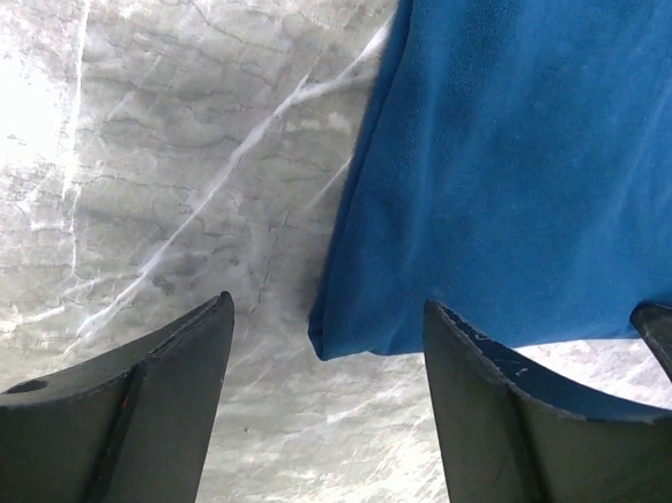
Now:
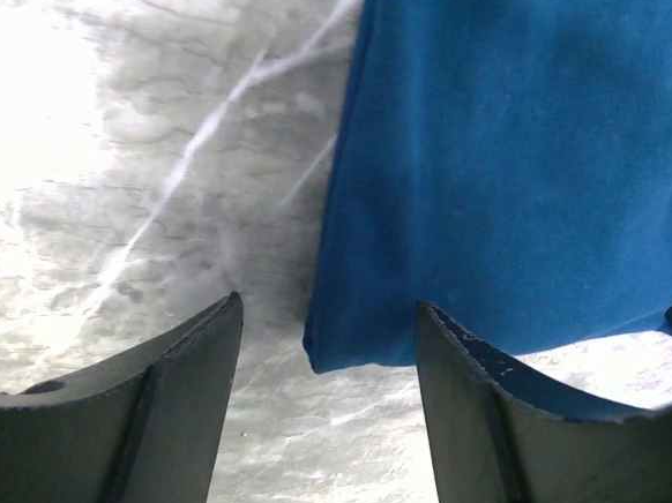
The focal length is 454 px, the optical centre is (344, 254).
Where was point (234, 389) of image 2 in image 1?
[242, 384]
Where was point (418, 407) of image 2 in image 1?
[406, 406]
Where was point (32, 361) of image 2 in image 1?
[62, 350]
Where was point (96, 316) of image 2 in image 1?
[129, 307]
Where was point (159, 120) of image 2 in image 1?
[213, 128]
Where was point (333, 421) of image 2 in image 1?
[329, 419]
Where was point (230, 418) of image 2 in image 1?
[236, 414]
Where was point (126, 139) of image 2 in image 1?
[182, 142]
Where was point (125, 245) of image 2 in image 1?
[166, 239]
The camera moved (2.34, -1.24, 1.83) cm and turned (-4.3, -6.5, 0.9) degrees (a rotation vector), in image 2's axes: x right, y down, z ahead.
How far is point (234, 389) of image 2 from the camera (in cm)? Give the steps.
Match in image 1: (242, 384)
Lens distortion: small
Corrected for the turn = (242, 384) rotated by (4.3, 6.5, -0.9) degrees = (298, 347)
Disparity in x = 298 − 234 = 64 px
Pixels from centre = 298 − 344 = -46 px
Depth = (focal length × move right − pixels from centre × move ahead) ÷ disparity = (454 × 2.34 − (-46) × 1.83) ÷ 64 = (1062.36 − (-84.18)) ÷ 64 = 1146.54 ÷ 64 = 17.9 cm
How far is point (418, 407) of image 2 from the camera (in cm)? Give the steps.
Match in image 1: (406, 406)
Lens distortion: small
Corrected for the turn = (406, 406) rotated by (4.3, 6.5, -0.9) degrees = (460, 370)
Disparity in x = 460 − 418 = 42 px
Pixels from centre = 460 − 344 = 116 px
Depth = (focal length × move right − pixels from centre × move ahead) ÷ disparity = (454 × 2.34 − 116 × 1.83) ÷ 42 = (1062.36 − 212.28) ÷ 42 = 850.08 ÷ 42 = 20.2 cm
